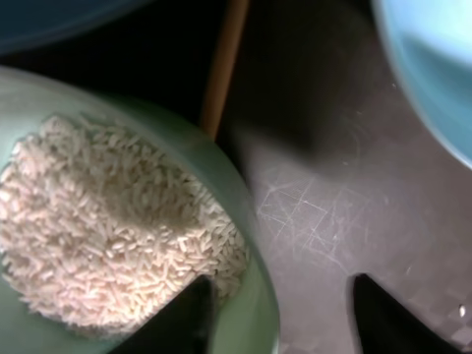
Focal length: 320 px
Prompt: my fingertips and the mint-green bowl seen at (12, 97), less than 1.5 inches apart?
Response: no

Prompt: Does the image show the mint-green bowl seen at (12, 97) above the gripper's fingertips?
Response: yes

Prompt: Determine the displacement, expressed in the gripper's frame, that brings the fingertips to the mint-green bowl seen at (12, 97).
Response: 3.0 inches left / 2.1 inches up / 0.8 inches forward

